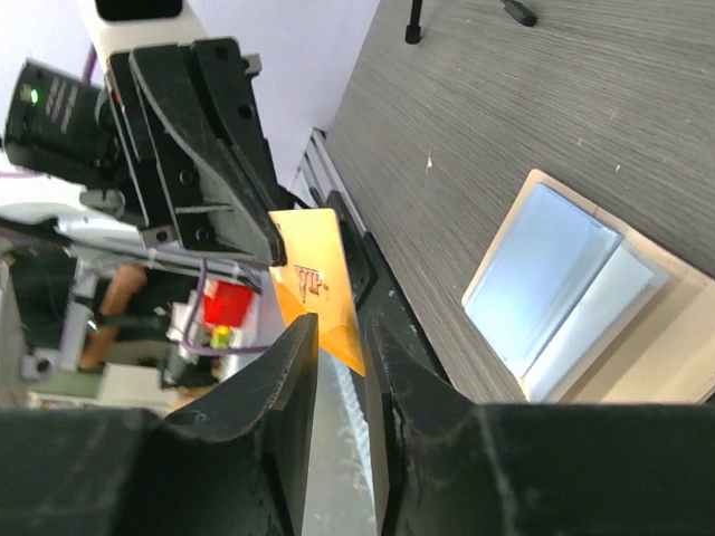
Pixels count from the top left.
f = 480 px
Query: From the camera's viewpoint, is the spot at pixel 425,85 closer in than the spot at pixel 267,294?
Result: Yes
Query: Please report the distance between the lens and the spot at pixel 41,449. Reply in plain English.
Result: I'd say 3 centimeters.
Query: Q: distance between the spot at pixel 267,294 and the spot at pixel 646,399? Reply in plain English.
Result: Roughly 69 centimeters in a straight line.
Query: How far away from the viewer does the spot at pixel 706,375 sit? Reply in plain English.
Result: The depth is 19 centimeters.
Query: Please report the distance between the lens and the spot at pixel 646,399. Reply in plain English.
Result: It's 21 centimeters away.
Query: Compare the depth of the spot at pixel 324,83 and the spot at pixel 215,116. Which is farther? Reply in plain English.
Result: Farther: the spot at pixel 324,83
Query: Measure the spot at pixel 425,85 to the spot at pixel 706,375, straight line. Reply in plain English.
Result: 37 centimeters
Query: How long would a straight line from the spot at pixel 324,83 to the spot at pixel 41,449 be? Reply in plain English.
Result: ~77 centimeters
